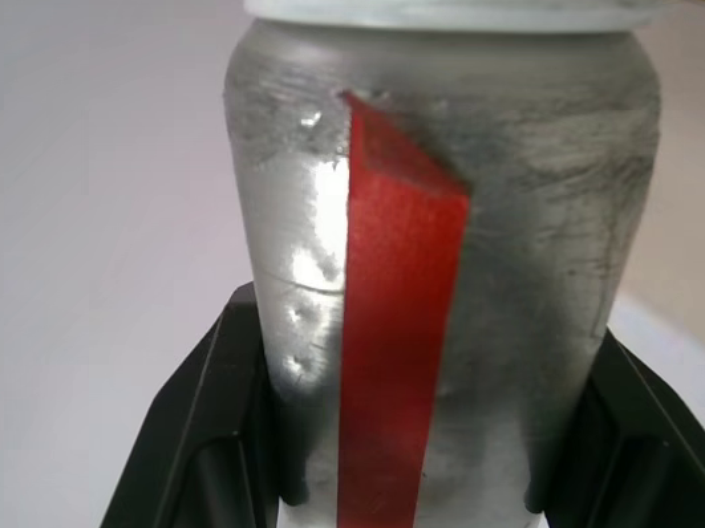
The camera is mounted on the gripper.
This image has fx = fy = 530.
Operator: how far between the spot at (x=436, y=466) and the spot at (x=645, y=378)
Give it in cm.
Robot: Somewhere around 3.0 cm.
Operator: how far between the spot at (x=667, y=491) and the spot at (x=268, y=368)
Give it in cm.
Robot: Somewhere around 5.0 cm.
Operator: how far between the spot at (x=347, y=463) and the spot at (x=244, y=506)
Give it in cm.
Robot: Somewhere around 1.4 cm.
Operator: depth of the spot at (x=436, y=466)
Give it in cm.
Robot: Depth: 6.4 cm.
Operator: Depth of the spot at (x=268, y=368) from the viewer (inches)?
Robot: I'd estimate 2.7 in.
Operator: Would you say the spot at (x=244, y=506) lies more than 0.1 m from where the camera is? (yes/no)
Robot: no
